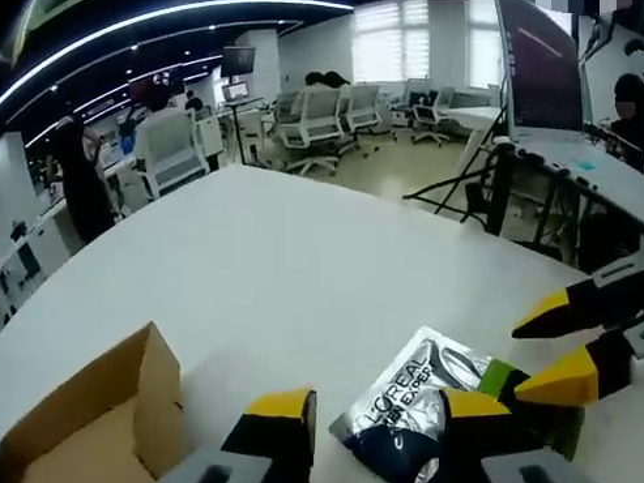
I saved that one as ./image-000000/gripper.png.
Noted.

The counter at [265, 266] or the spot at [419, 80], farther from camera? The spot at [419, 80].
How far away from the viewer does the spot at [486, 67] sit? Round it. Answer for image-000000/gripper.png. Around 2.9 meters.
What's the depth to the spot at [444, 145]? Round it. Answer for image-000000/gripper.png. Around 3.4 meters.
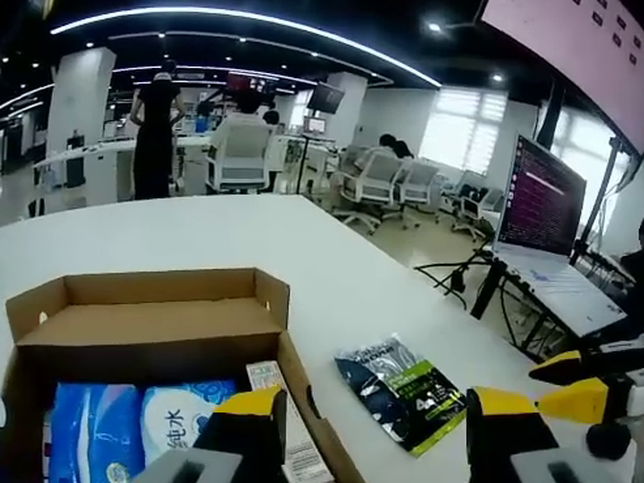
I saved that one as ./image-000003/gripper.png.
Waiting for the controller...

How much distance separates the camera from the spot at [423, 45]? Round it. Around 3.3 meters.
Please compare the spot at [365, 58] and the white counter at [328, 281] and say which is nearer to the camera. The white counter at [328, 281].
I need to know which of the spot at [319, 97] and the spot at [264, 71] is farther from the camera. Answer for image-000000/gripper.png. The spot at [264, 71].
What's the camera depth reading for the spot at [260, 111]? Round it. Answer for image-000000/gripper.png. Around 3.2 meters.
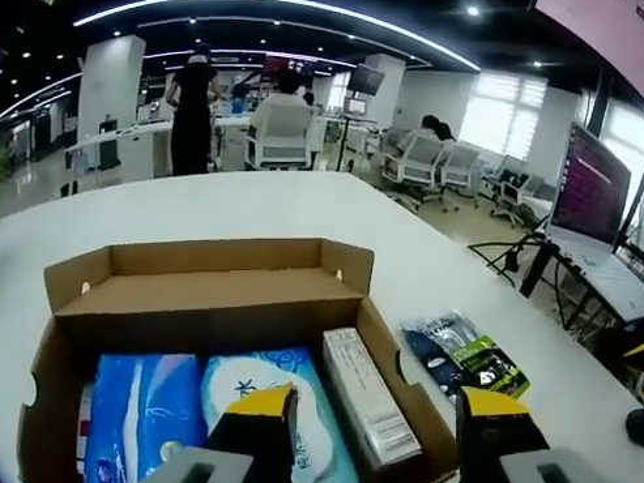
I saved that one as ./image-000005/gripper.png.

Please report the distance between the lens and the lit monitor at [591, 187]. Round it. Around 0.4 meters.
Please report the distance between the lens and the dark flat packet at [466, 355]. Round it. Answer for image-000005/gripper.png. Around 0.3 meters.
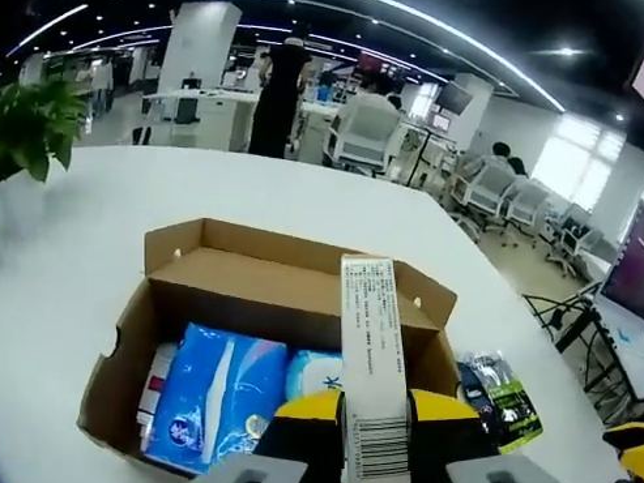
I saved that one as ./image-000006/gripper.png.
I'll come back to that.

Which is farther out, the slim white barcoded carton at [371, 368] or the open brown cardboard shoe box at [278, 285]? The open brown cardboard shoe box.
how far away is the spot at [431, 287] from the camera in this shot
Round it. Around 0.3 meters.
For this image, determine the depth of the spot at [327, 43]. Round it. Around 5.0 meters.
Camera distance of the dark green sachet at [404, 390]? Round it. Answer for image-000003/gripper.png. Around 0.3 meters.
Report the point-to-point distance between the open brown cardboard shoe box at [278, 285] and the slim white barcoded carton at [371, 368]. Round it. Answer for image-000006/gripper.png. Around 0.2 meters.
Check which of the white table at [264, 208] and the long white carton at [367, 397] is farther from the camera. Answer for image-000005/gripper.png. The white table.
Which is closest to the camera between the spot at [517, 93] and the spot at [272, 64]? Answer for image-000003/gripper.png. The spot at [517, 93].
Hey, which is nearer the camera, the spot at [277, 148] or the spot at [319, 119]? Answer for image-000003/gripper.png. The spot at [319, 119].
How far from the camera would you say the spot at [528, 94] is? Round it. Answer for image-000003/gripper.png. Around 3.2 meters.
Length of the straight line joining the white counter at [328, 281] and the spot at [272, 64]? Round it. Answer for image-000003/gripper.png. Around 6.5 meters.
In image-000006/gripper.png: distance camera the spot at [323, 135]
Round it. Around 2.8 meters.
